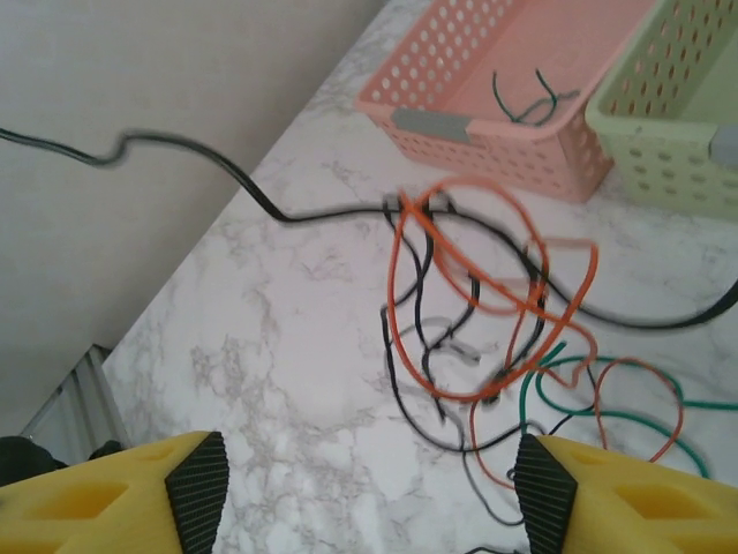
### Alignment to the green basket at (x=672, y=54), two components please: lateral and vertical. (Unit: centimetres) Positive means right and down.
[18.2, -7.6]

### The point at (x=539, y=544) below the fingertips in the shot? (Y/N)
Y.

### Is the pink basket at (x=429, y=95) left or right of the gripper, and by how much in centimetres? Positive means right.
5.5

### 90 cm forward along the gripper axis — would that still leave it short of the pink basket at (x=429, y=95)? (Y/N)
N.

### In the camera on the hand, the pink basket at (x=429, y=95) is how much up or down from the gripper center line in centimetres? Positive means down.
-4.2

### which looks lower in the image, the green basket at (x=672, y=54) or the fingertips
The fingertips.

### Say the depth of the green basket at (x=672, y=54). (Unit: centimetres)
27.4

